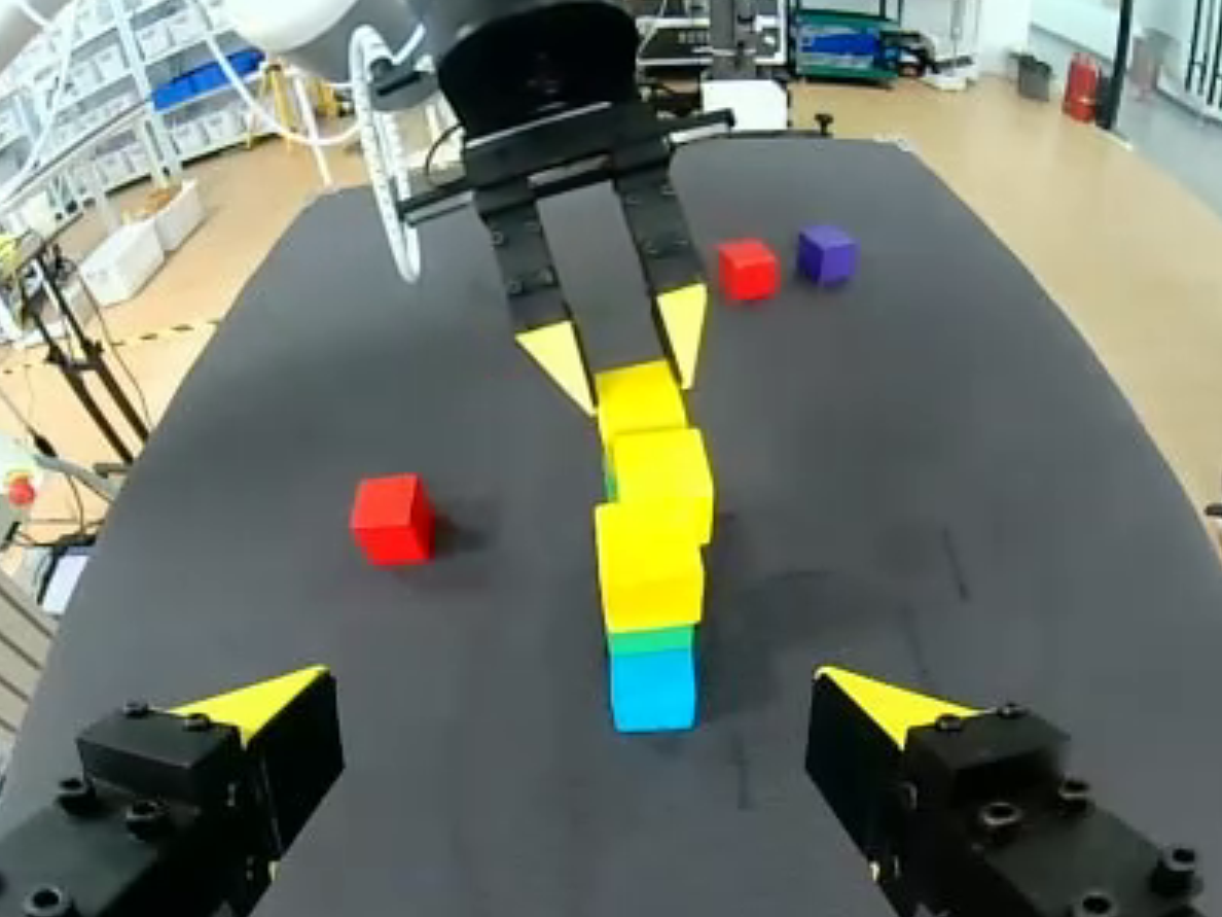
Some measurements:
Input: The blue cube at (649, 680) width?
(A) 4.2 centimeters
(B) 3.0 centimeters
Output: B
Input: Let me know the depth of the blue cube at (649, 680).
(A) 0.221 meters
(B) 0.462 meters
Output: A
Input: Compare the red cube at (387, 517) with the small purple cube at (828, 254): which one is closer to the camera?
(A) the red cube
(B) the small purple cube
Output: A
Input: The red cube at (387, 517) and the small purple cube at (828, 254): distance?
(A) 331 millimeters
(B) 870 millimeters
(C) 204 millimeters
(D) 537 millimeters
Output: A
